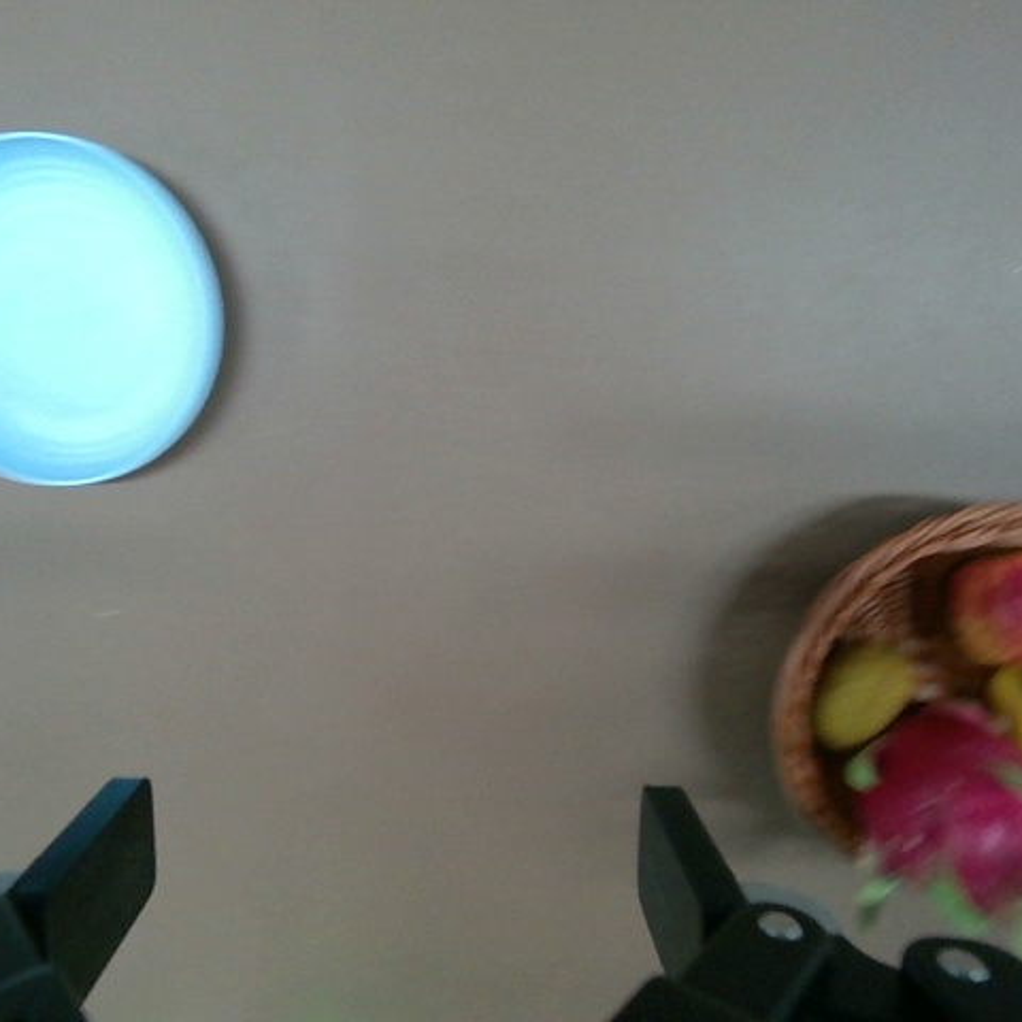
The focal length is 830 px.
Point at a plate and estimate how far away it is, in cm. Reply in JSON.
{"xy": [47, 314], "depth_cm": 48.8}
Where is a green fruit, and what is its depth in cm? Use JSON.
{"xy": [865, 690], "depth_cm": 47.1}
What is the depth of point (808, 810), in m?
0.495
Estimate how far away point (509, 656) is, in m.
0.541
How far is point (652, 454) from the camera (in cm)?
51.1
